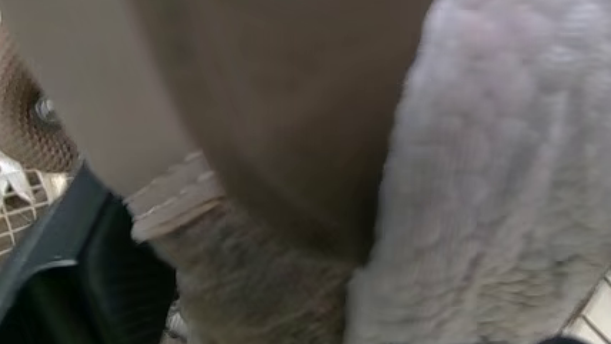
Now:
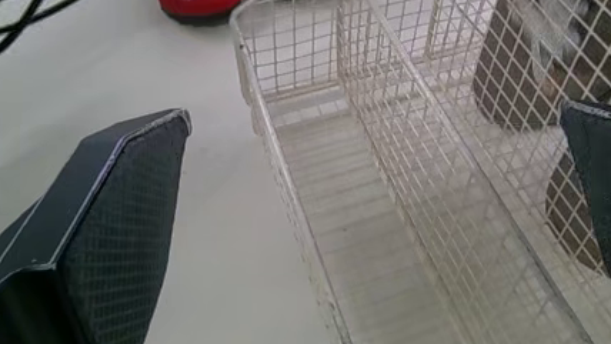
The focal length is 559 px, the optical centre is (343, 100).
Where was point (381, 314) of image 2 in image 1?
out of view
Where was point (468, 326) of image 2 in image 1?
out of view
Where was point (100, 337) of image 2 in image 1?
on the gripper
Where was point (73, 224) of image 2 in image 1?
on the gripper
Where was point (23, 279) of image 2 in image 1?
on the gripper
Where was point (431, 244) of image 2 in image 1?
out of view
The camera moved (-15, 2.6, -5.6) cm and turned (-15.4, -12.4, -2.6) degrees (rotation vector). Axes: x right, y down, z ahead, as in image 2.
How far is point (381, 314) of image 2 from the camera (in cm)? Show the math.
In image 1: out of view, so can't triangulate
Depth by eye ≈ 31.1 cm
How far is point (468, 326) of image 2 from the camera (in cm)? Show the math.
In image 1: out of view, so can't triangulate
Depth by eye ≈ 30.8 cm
